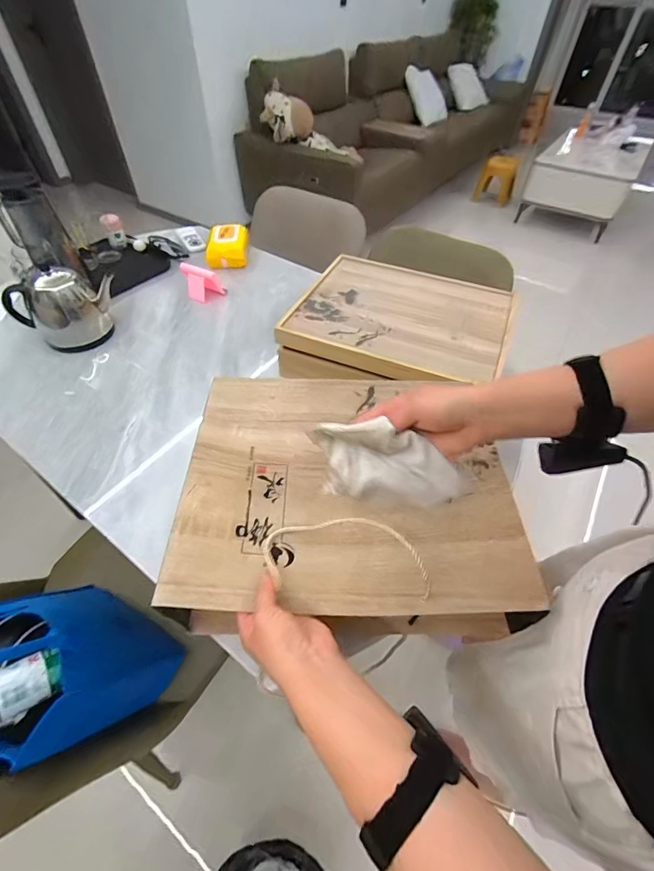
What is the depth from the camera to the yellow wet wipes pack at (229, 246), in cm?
99.7
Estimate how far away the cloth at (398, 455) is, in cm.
38.4
